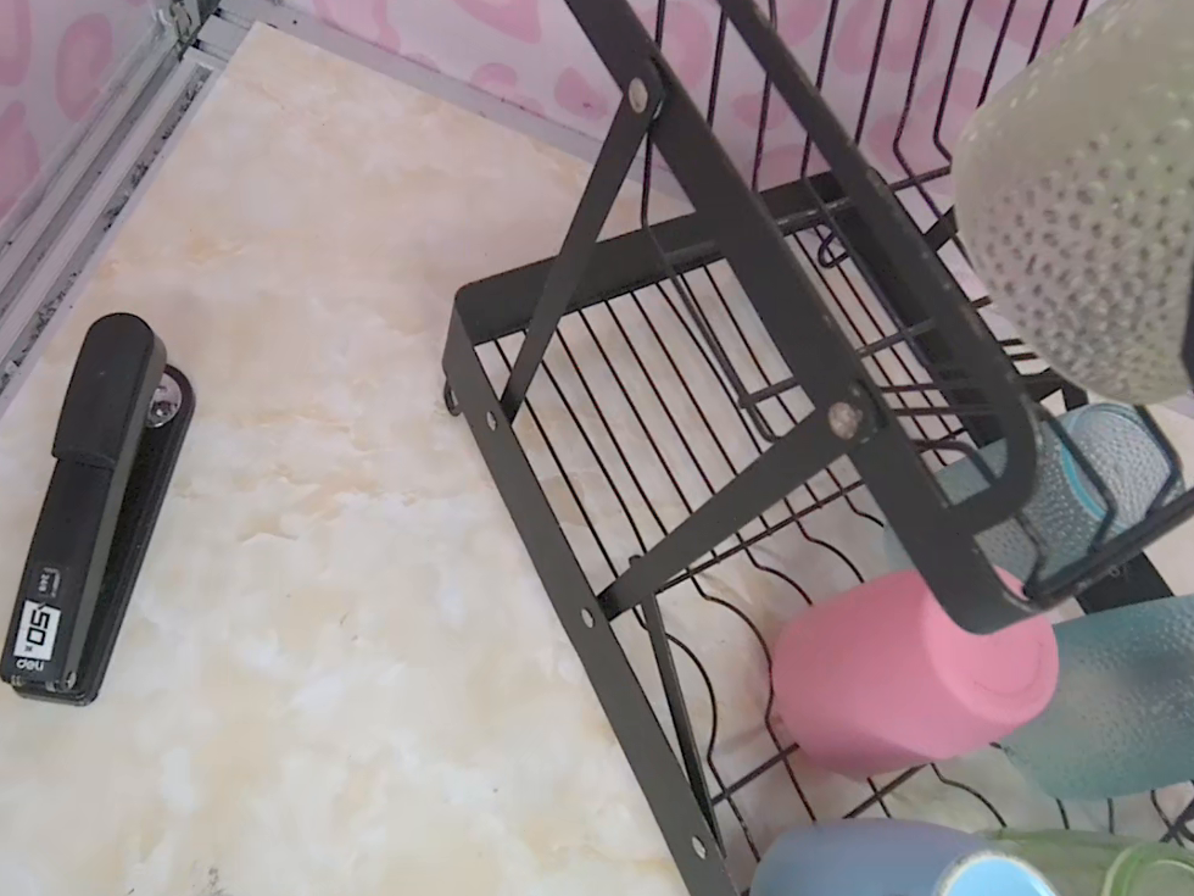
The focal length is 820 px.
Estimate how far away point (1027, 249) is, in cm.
17.5
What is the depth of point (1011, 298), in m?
0.184
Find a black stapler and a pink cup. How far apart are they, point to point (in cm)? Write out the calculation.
Black stapler: at (123, 423), depth ≈ 33.6 cm
Pink cup: at (894, 691), depth ≈ 31.9 cm
Difference across the image ≈ 32.5 cm
Depth difference = 33.6 − 31.9 = 1.7 cm
Total distance = √(difference across the image² + depth difference²) = √(32.5² + 1.7²) = 32.5 cm
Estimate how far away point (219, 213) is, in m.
0.449
